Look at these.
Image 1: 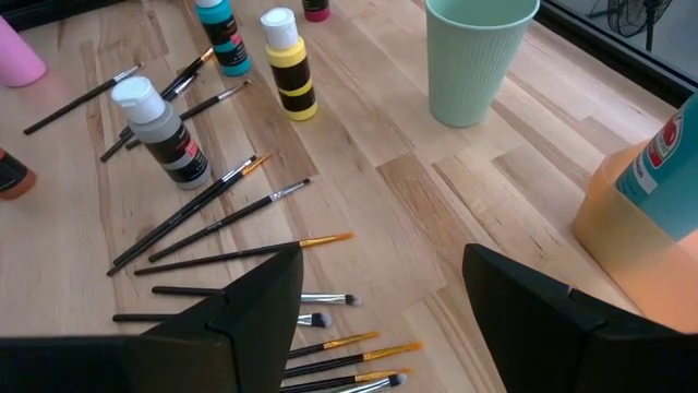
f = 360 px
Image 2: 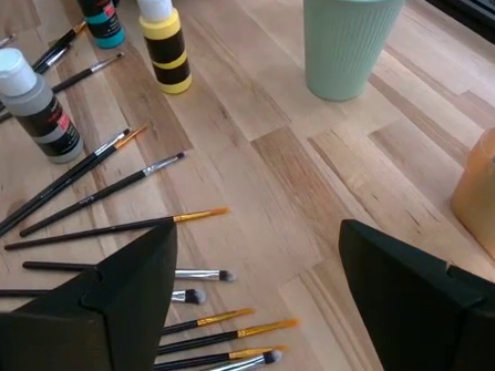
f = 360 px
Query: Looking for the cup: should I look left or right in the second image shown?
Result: right
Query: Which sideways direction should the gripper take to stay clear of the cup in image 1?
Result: left
